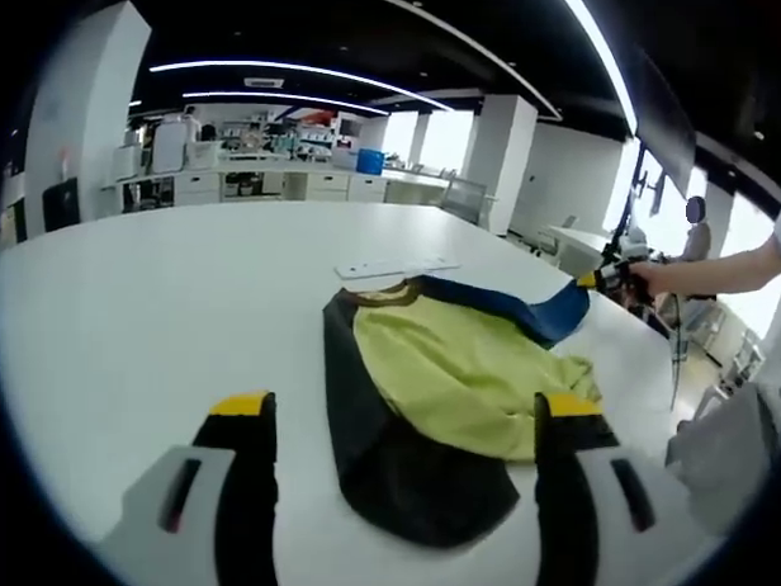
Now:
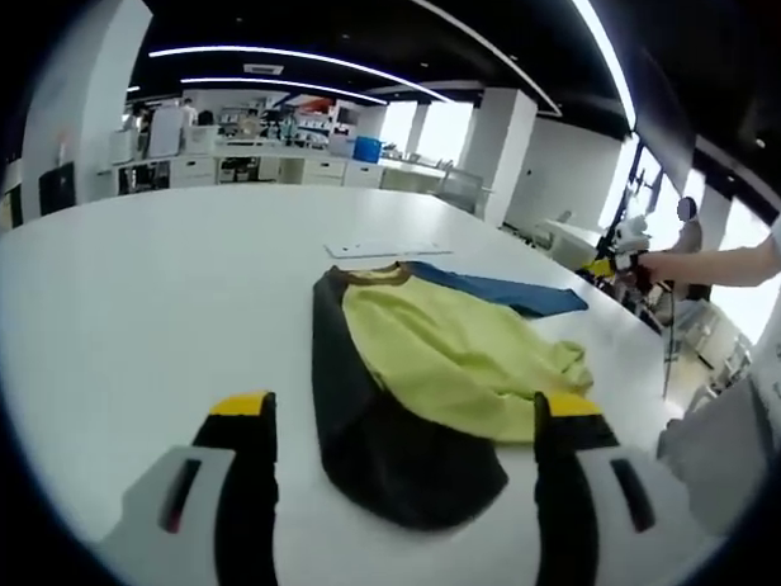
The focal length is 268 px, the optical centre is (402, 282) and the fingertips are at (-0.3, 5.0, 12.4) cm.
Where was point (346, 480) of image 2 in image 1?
[365, 504]
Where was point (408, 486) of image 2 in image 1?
[423, 507]
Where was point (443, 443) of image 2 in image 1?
[455, 465]
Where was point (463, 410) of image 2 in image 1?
[474, 431]
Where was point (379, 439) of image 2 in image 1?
[394, 463]
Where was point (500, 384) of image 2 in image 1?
[509, 404]
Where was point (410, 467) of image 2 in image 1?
[424, 488]
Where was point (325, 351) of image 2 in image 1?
[337, 376]
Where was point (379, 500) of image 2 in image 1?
[395, 520]
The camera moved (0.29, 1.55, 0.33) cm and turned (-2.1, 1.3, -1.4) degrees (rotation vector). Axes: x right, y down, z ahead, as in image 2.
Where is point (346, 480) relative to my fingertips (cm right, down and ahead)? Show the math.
Same point in image 1: (365, 504)
Lens distortion: too large to triangulate
Estimated depth ≈ 14.3 cm
Right of the camera ≈ -3.8 cm
Down from the camera ≈ 13.6 cm
Offset = (right, down, depth) − fingertips = (-3.8, 13.6, 14.3) − (-0.3, 5.0, 12.4) = (-3.5, 8.6, 1.9) cm
Between the fingers? no
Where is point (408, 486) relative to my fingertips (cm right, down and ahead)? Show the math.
Same point in image 1: (423, 507)
Lens distortion: too large to triangulate
Estimated depth ≈ 14.6 cm
Right of the camera ≈ 0.4 cm
Down from the camera ≈ 14.2 cm
Offset = (right, down, depth) − fingertips = (0.4, 14.2, 14.6) − (-0.3, 5.0, 12.4) = (0.7, 9.2, 2.2) cm
Between the fingers? no
